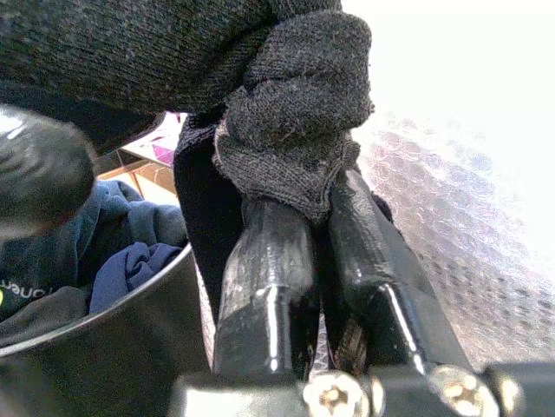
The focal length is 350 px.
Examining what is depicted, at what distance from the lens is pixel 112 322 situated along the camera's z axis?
266 mm

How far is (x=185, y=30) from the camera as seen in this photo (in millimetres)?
66

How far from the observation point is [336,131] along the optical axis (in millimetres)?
70

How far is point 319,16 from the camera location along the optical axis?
67mm

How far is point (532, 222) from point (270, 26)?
9.8cm

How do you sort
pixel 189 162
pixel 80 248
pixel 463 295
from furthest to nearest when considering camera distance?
pixel 80 248, pixel 463 295, pixel 189 162

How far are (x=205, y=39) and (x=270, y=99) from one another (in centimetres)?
1.8

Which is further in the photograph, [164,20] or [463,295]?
[463,295]

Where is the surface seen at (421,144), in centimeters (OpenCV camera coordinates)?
(5.0, -2.1, 12.2)

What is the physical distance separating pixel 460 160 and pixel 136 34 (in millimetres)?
100

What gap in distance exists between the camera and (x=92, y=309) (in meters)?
0.272

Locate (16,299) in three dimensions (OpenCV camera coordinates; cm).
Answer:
(-20.7, 7.5, 27.6)

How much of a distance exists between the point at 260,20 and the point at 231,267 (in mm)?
48

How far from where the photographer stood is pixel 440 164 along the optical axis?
120 millimetres

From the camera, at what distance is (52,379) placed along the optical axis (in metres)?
0.255

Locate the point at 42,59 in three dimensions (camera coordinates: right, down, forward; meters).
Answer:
(-0.043, -0.026, 0.063)

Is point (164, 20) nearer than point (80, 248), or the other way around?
point (164, 20)

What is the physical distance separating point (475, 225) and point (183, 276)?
0.252 m

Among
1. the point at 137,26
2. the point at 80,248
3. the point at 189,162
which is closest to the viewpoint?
the point at 137,26

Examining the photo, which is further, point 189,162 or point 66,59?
point 189,162

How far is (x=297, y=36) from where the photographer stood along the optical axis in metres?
0.066

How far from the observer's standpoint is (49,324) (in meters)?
0.263

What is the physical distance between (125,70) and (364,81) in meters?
0.047
